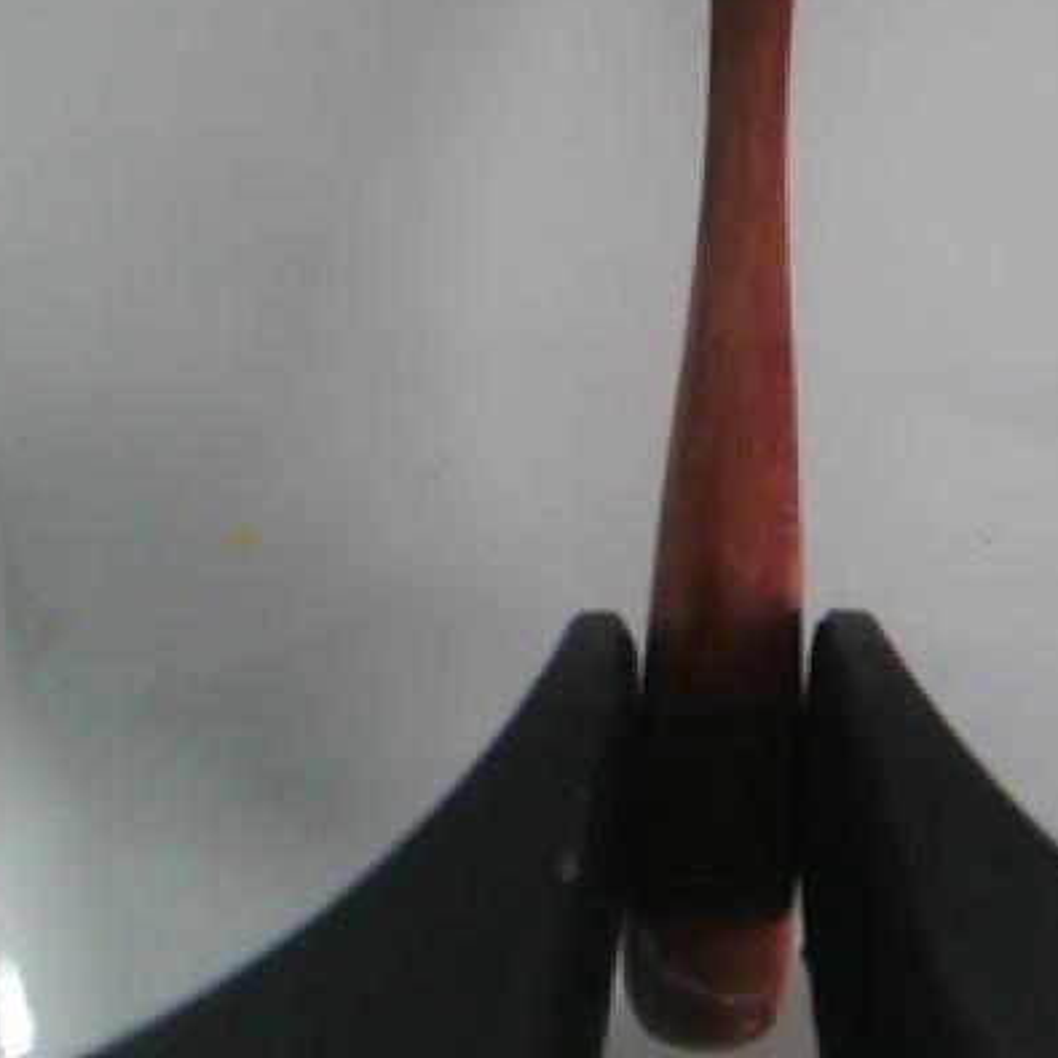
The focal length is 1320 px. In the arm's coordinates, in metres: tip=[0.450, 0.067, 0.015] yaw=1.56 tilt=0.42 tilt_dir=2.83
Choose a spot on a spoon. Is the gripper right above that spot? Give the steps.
Spoon: pixel (719, 764)
Going straight down, the gripper lands at: (722, 709)
Gap right in the image ≈ -0.003 m
Gap up in the image ≈ 0.001 m
Image right, in the arm's axes = (cos(yaw), sin(yaw)) = (cos(1.56), sin(1.56)) = (0.011, 1.000)
Image up, in the arm's axes = (-sin(yaw), cos(yaw)) = (-1.000, 0.011)
Move = gap right × image right + gap up × image up = -0.003 × (0.011, 1.000) + 0.001 × (-1.000, 0.011) = (-0.001, -0.003) m
New position = tip + move = (0.450, 0.067) + (-0.001, -0.003) = (0.449, 0.064) m
Distance to move = √((-0.001)² + (-0.003)²) = 0.003 m
Lined up (within 0.02 m)? 0.003 < 0.02, so yes
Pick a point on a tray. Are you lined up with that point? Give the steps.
Tray: pixel (290, 81)
Going straight down, the gripper lands at: (722, 709)
Gap right in the image ≈ -0.044 m
Gap up in the image ≈ 0.062 m
Image right, in the arm's axes = (cos(yaw), sin(yaw)) = (cos(1.56), sin(1.56)) = (0.011, 1.000)
Image up, in the arm's axes = (-sin(yaw), cos(yaw)) = (-1.000, 0.011)
Move = gap right × image right + gap up × image up = -0.044 × (0.011, 1.000) + 0.062 × (-1.000, 0.011) = (-0.062, -0.043) m
New position = tip + move = (0.450, 0.067) + (-0.062, -0.043) = (0.388, 0.024) m
Distance to move = √((-0.062)² + (-0.043)²) = 0.075 m
Lined up (within 0.02 m)? 0.075 ≥ 0.02, so no
